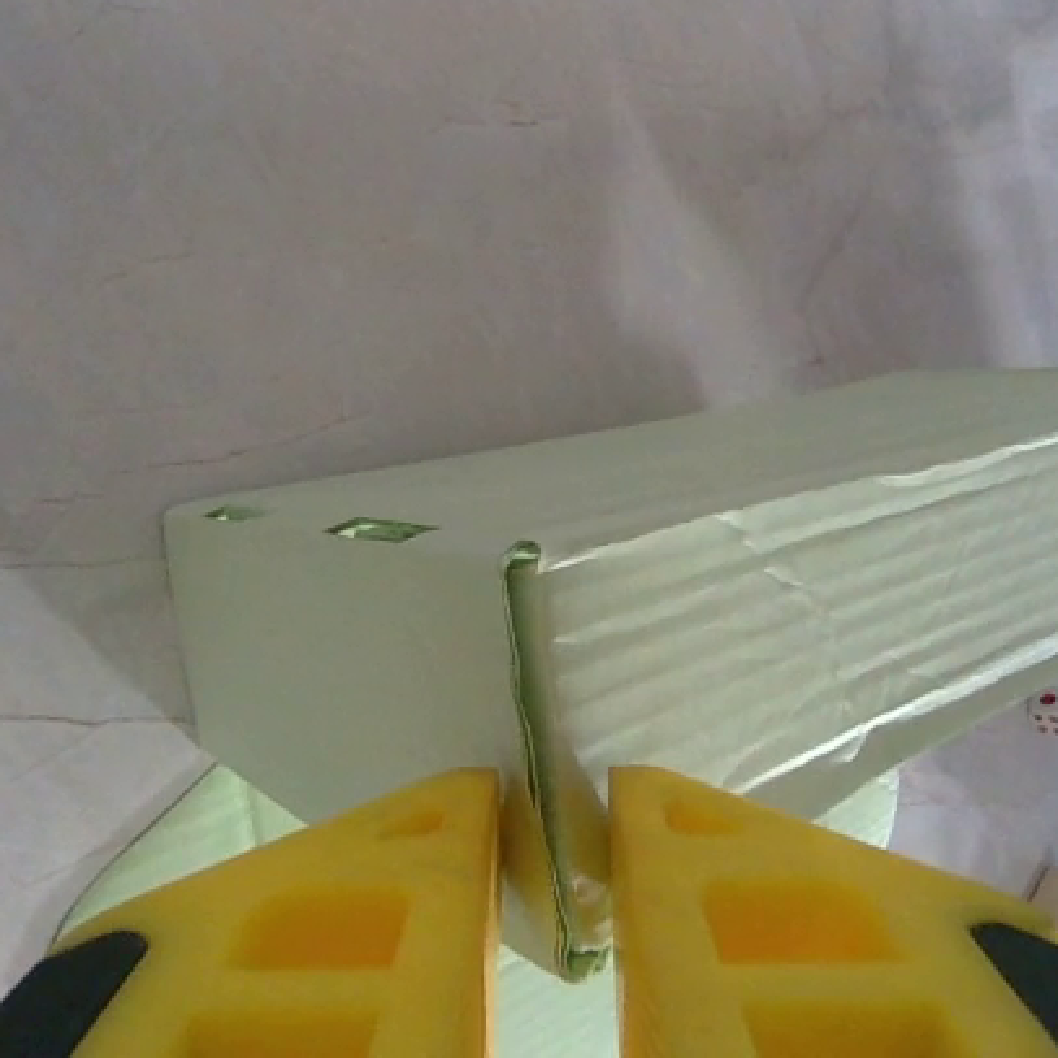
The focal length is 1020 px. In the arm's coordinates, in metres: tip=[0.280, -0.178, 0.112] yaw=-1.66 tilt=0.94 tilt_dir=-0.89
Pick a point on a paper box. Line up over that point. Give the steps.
Paper box: pixel (840, 562)
Going straight down, the gripper lands at: (550, 823)
Error right in the picture ~ 0.040 m
Error up in the picture ~ 0.025 m
Picture right, in the arm's axes = (cos(yaw), sin(yaw)) = (cos(-1.66), sin(-1.66)) = (-0.089, -0.996)
Picture up, in the arm's axes = (-sin(yaw), cos(yaw)) = (0.996, -0.089)
Move = error right * picture right + error up * picture up = 0.040 * (-0.089, -0.996) + 0.025 * (0.996, -0.089) = (0.021, -0.042) m
Goal = tip + move = (0.280, -0.178) + (0.021, -0.042) = (0.301, -0.220) m
Distance to move = sqrt(0.021**2 + (-0.042)**2) = 0.047 m
Lined up already (within 0.02 m)? 0.047 >= 0.02, so no
